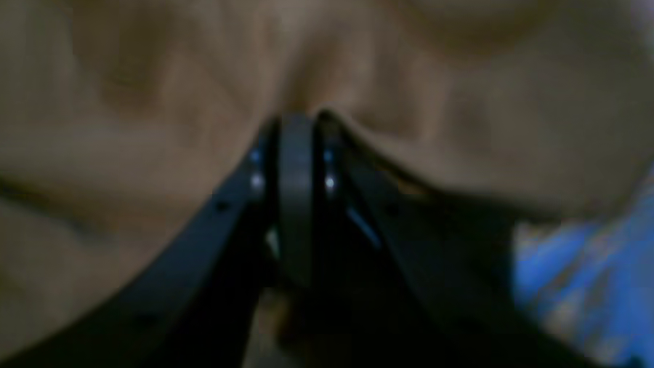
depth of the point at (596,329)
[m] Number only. 0.160
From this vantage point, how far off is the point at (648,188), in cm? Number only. 15.4
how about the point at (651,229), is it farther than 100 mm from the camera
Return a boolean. true
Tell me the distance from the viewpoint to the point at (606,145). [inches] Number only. 6.1
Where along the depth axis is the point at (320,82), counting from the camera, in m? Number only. 0.158
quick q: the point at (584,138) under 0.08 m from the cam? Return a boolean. false
